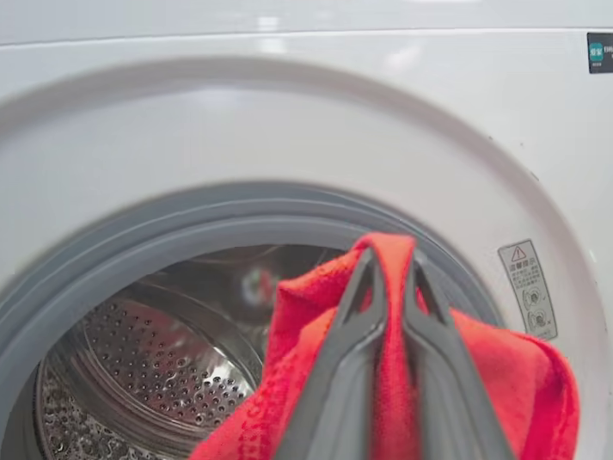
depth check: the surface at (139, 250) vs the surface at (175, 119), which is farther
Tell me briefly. The surface at (139, 250) is deeper.
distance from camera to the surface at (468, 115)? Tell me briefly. Looks like 19.4 centimetres.
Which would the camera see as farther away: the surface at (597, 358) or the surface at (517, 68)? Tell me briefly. My answer is the surface at (597, 358).
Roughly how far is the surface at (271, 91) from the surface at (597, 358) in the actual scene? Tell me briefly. It's about 24.7 centimetres.
